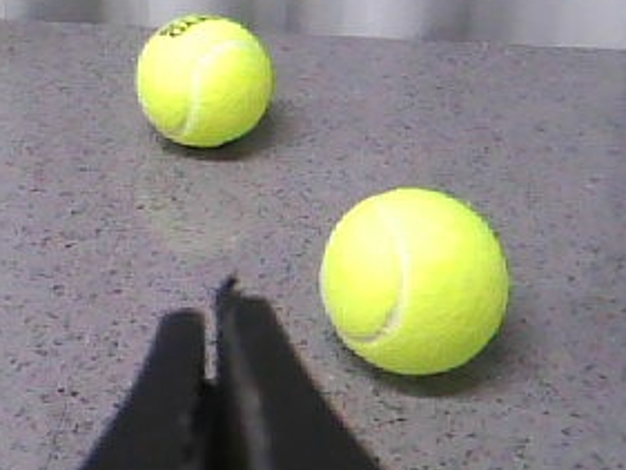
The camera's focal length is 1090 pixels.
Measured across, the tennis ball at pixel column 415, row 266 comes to 6.5cm.
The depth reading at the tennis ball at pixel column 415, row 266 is 37.5cm.
